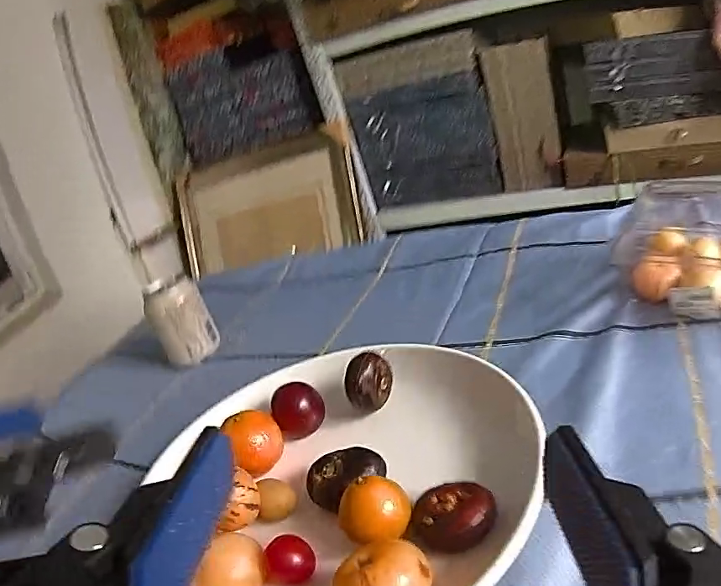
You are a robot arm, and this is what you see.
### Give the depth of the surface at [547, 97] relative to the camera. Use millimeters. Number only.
1195

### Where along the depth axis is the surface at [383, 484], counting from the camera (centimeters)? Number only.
24.5

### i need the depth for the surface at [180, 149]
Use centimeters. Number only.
171.7

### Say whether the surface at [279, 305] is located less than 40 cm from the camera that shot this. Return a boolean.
False

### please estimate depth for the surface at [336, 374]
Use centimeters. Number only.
38.8

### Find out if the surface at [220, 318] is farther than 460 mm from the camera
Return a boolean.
True

